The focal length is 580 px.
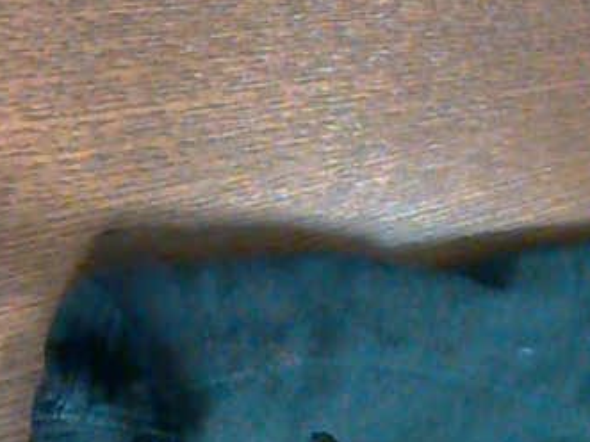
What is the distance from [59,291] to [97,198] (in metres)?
0.02

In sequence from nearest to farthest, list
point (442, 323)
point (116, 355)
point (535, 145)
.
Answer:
1. point (116, 355)
2. point (442, 323)
3. point (535, 145)

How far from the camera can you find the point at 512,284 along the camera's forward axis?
160mm

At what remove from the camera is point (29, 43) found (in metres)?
0.12

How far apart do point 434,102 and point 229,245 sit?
0.222 ft

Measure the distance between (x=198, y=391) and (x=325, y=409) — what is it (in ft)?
0.10

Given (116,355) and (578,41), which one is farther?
(578,41)

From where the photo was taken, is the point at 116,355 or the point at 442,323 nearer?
the point at 116,355

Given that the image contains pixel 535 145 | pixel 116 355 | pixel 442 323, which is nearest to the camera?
pixel 116 355

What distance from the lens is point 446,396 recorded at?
153 mm

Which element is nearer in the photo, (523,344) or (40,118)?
(40,118)

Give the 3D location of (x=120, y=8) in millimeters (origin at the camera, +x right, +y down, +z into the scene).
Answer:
(-38, -46, 125)

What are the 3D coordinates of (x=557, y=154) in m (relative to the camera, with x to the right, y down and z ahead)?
(0.076, -0.019, 0.178)

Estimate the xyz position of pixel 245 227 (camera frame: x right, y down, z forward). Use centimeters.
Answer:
(-1.2, 0.2, 13.9)

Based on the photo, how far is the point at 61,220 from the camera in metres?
0.12

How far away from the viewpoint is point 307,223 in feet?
0.48

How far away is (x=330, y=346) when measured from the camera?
133 millimetres

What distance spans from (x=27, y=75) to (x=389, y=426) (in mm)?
118

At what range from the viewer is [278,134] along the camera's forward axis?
0.14 meters

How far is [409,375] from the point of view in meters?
0.14

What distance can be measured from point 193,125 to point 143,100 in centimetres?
1.2

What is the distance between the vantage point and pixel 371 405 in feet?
0.46

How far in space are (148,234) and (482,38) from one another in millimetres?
105
